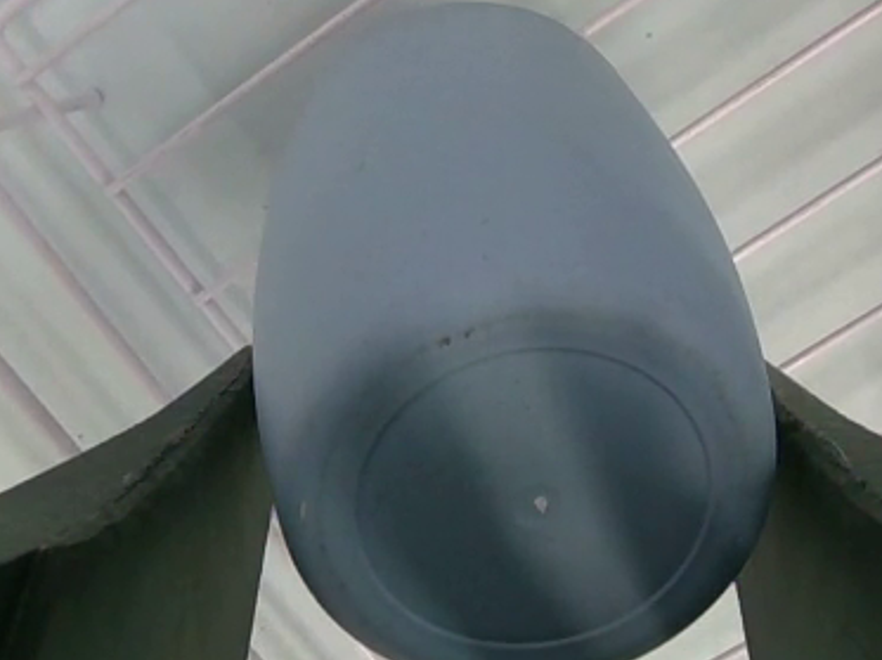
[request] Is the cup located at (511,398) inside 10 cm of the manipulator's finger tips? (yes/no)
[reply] yes
